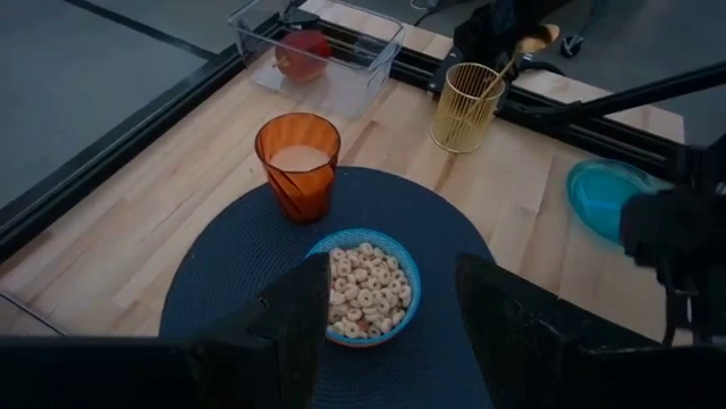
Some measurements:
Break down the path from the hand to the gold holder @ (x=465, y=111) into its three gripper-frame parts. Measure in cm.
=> Right: 12.8 centimeters / up: 0.6 centimeters / forward: 42.9 centimeters.
